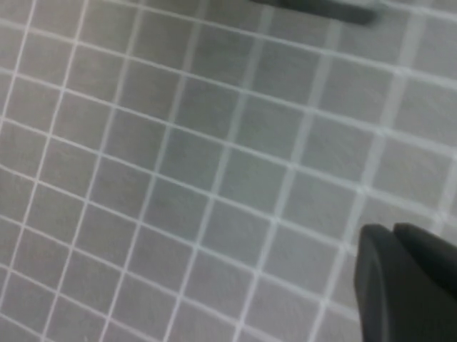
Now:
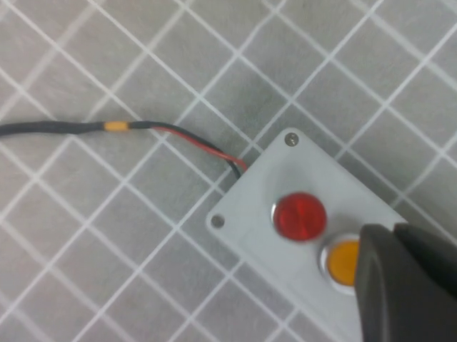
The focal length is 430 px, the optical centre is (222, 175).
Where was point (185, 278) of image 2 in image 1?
[116, 30]
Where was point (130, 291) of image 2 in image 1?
[81, 61]
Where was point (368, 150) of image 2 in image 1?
out of view
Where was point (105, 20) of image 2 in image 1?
out of view
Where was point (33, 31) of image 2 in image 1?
out of view
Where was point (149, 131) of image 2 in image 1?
out of view
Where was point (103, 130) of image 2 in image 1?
out of view
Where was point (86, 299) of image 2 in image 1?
[53, 84]
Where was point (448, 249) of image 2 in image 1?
on the gripper
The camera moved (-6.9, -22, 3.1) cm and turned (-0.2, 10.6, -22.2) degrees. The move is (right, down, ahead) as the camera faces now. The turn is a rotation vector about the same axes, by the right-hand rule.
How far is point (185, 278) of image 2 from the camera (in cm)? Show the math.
Match in image 1: (116, 30)
Lens distortion: small
With the camera's turn undone = (116, 30) rotated by (0.2, -10.6, 22.2) degrees = (97, -26)
Parallax in y = -26 - 278 = -304 px
Pixels from centre = -26 - 175 = -201 px
Depth = (focal length × move down - pixels from centre × move ahead) / parallax = (430 × (-22) - (-201) × 3.1) / (-304) = (-9460 - (-623.1)) / (-304) = -8836.9 / (-304) = 29.1 cm
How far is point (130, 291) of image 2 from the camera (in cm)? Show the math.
Match in image 1: (81, 61)
Lens distortion: small
With the camera's turn undone = (81, 61) rotated by (0.2, -10.6, 22.2) degrees = (48, -13)
Parallax in y = -13 - 291 = -304 px
Pixels from centre = -13 - 175 = -188 px
Depth = (focal length × move down - pixels from centre × move ahead) / parallax = (430 × (-22) - (-188) × 3.1) / (-304) = (-9460 - (-582.8)) / (-304) = -8877.2 / (-304) = 29.2 cm
